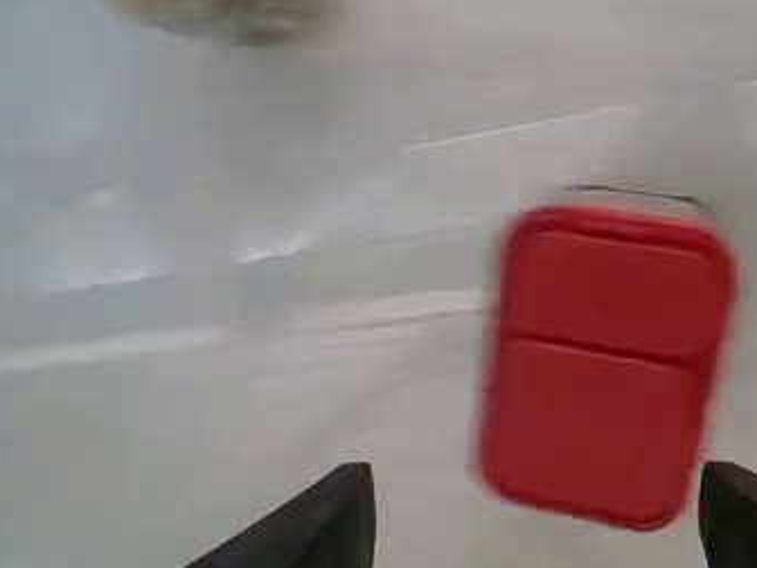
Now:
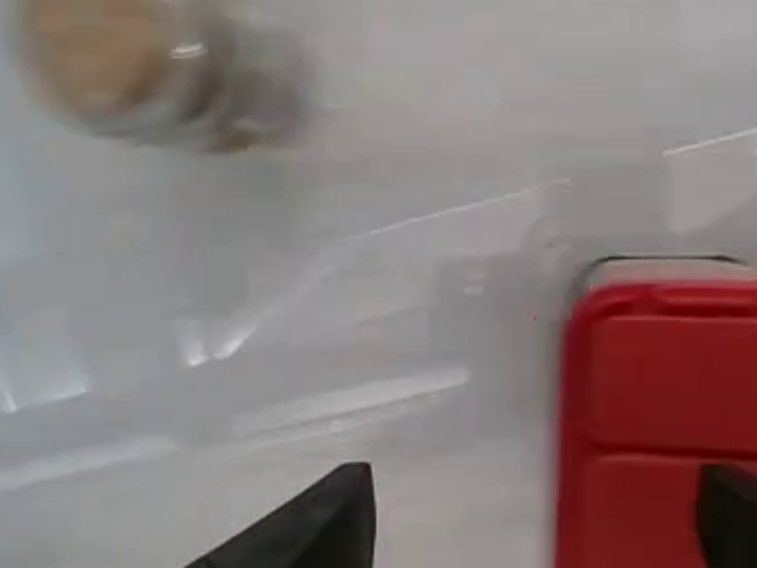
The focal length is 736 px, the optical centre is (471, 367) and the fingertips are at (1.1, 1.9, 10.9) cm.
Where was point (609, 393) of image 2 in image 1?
[530, 292]
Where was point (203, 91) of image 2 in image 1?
out of view
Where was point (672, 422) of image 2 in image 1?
[579, 321]
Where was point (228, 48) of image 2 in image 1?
out of view
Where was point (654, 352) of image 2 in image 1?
[570, 262]
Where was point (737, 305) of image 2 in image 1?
[635, 233]
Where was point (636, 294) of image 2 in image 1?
[560, 215]
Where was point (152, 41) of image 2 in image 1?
out of view
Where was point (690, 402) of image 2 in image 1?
[594, 306]
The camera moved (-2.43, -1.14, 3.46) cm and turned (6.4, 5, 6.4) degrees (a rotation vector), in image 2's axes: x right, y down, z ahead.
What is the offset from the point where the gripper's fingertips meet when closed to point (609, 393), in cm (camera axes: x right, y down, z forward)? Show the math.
In image 1: (530, 292)
Lens distortion: small
With the camera's turn undone = (530, 292) rotated by (-6.4, -5, -6.4) degrees = (461, 372)
Disparity in x = 461 − 609 = -148 px
Pixels from centre = 461 − 471 = -10 px
Depth = (focal length × move right − pixels from centre × move ahead) ÷ disparity = (736 × (-2.43) − (-10) × 3.46) ÷ (-148) = (-1788.48 − (-34.6)) ÷ (-148) = -1753.88 ÷ (-148) = 11.9 cm
Right of the camera = (x − centre x) × depth ÷ focal length = (609 − 471) × 11.9 ÷ 736 = 2.2 cm
Down from the camera = (y − centre y) × depth ÷ focal length = (393 − 367) × 11.9 ÷ 736 = 0.4 cm
From the fingertips = (right, down, depth) − fingertips = (2.2, 0.4, 11.9) − (1.1, 1.9, 10.9) = (1.1, -1.5, 1.0) cm
Is that point where the fingertips would close? maybe
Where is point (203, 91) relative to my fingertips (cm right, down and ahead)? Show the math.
In image 1: out of view, so can't triangulate
Estimated depth ≈ 16.0 cm
Right of the camera = (x − centre x) × depth ÷ focal length = (203 − 471) × 16.0 ÷ 736 = -5.8 cm
Down from the camera = (y − centre y) × depth ÷ focal length = (91 − 367) × 16.0 ÷ 736 = -6.0 cm
From the fingertips = (right, down, depth) − fingertips = (-5.8, -6.0, 16.0) − (1.1, 1.9, 10.9) = (-6.9, -7.9, 5.1) cm
Is that point where the fingertips would close? no
